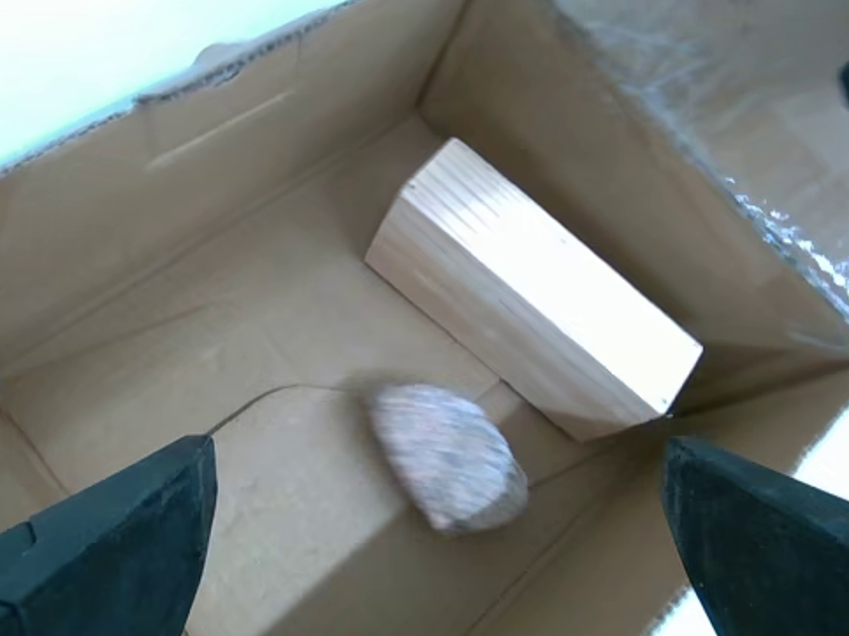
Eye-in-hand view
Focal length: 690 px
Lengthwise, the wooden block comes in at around 4.9 inches.
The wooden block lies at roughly 9.8 inches from the camera.
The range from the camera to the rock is 10.4 inches.
